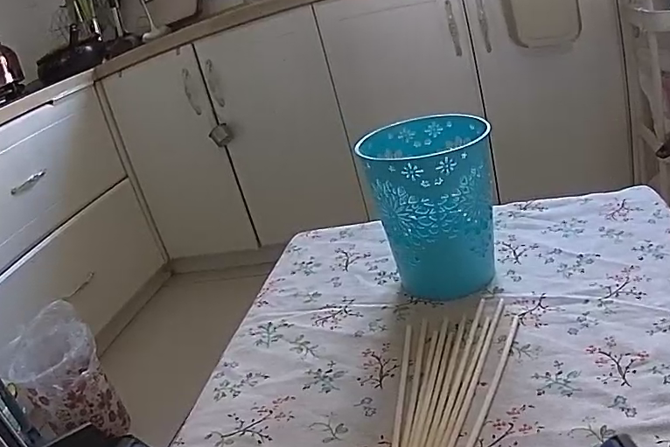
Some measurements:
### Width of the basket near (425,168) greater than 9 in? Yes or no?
No.

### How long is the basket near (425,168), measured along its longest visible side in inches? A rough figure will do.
8 in.

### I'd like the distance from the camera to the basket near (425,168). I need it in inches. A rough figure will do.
18 in.

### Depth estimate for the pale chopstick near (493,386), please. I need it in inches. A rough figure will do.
16 in.

